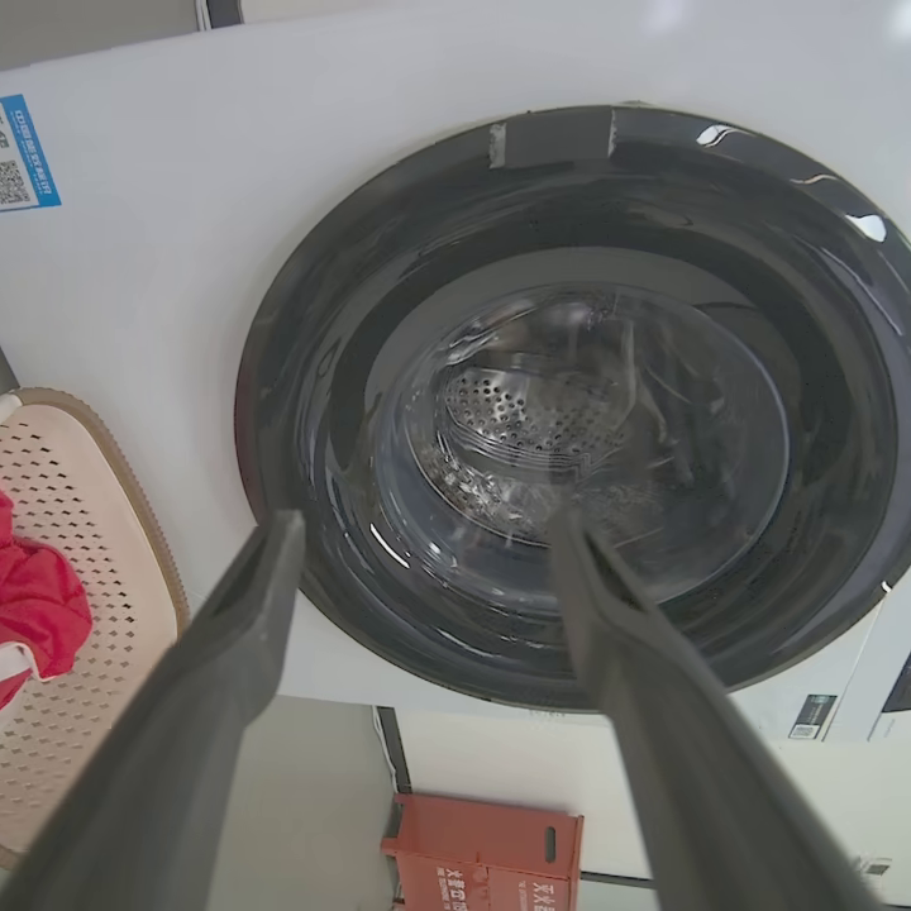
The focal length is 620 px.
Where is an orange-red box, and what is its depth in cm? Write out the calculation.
Location: (489, 858)
Edges: (385, 852), (578, 852)
Size in pixels = 578 - 385 = 193 px
Real size ~ 50.8 cm
Depth = focal length * real size / size in pixels = 620 * 50.8 / 193 = 163.2 cm
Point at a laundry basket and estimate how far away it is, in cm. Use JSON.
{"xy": [38, 440], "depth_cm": 46.1}
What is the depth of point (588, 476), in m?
0.52
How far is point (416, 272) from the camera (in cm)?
39.2
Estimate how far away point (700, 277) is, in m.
0.38
